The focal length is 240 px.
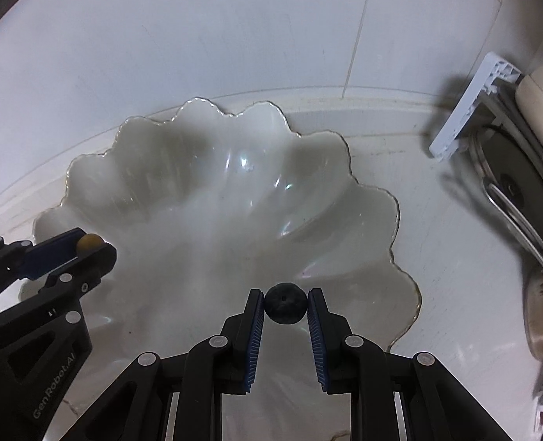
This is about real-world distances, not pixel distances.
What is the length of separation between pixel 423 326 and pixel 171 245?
0.232 metres

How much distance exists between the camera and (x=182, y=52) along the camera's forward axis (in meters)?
0.150

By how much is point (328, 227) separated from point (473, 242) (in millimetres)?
194

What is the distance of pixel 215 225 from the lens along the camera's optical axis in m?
0.202

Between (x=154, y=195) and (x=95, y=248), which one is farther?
(x=154, y=195)

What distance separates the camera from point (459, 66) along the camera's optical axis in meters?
0.185

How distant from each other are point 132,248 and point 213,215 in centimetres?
8.1

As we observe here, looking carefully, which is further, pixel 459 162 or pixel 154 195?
pixel 459 162

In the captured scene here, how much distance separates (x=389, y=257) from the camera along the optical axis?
0.133 m

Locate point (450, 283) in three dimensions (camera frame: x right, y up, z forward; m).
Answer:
(0.175, -0.060, 0.183)

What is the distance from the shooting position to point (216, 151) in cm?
19.8

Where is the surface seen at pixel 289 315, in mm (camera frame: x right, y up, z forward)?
(9, -47, 111)

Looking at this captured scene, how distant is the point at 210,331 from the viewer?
0.162 metres

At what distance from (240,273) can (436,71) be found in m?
0.314

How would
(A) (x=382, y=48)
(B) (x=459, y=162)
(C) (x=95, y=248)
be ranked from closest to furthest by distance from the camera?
(C) (x=95, y=248) → (A) (x=382, y=48) → (B) (x=459, y=162)

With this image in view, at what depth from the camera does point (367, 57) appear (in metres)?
0.184

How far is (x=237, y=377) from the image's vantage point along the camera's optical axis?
0.216ft

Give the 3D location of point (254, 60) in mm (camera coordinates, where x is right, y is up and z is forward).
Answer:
(-17, 139, 175)

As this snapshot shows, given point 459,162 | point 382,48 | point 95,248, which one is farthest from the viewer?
point 459,162

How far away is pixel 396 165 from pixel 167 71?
0.258 m

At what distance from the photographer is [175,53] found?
0.149m

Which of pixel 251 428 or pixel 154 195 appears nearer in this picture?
pixel 251 428

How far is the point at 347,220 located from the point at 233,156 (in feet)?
0.355
